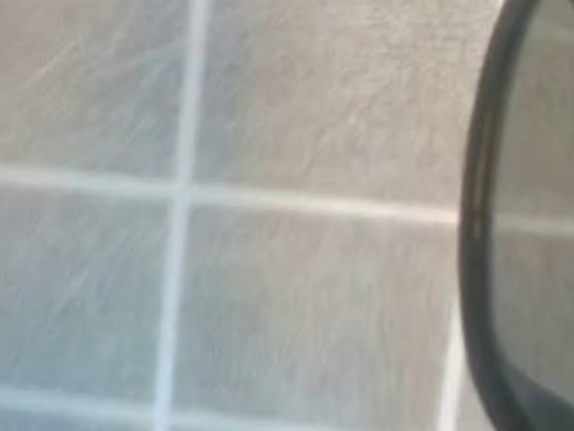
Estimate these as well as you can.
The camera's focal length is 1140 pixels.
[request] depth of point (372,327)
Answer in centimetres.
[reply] About 19.6 cm
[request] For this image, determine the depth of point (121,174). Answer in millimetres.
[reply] About 197 mm
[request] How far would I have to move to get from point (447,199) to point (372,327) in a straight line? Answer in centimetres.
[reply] About 2.4 cm
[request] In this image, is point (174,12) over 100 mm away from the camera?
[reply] Yep
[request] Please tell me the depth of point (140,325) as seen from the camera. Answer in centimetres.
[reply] About 19.8 cm
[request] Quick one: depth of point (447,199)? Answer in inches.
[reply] About 7.7 in
